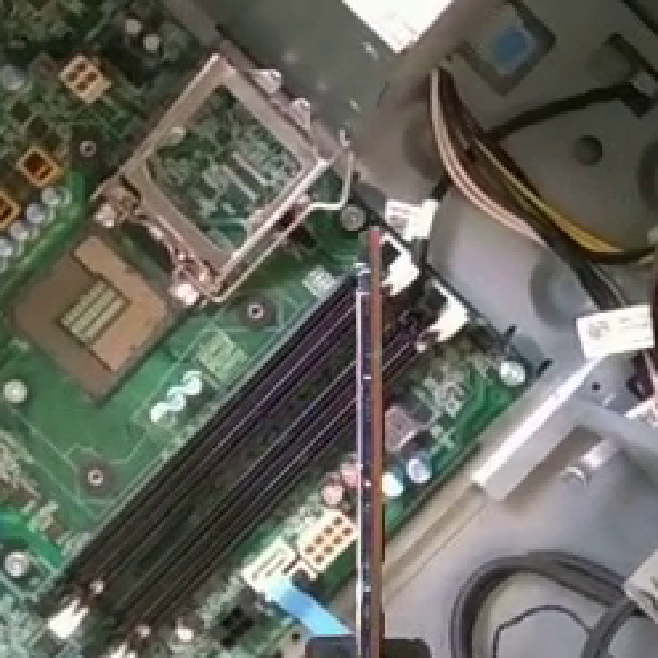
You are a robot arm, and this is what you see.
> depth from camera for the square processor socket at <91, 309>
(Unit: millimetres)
Depth: 339mm.
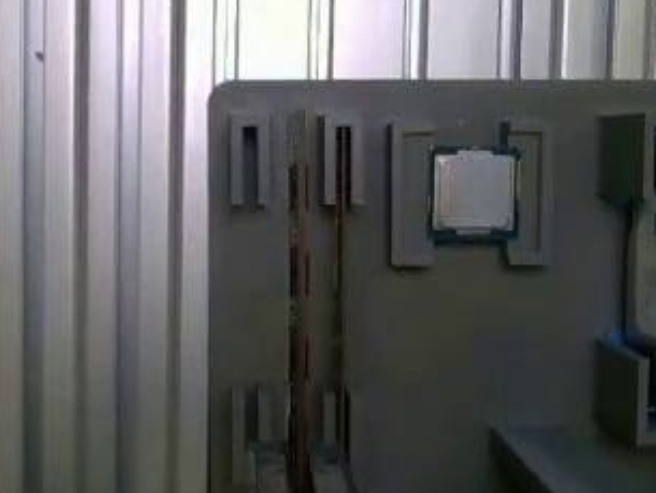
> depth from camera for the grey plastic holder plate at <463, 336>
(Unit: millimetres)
Depth: 351mm.
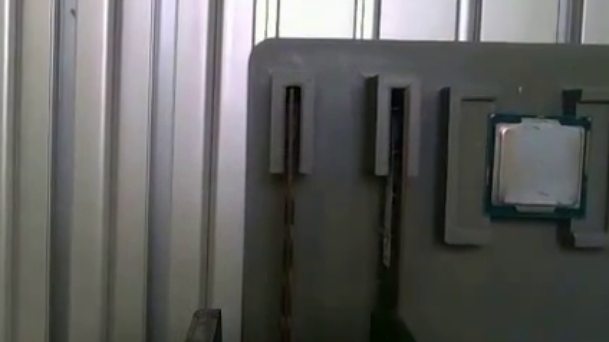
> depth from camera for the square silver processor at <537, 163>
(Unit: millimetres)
Depth: 202mm.
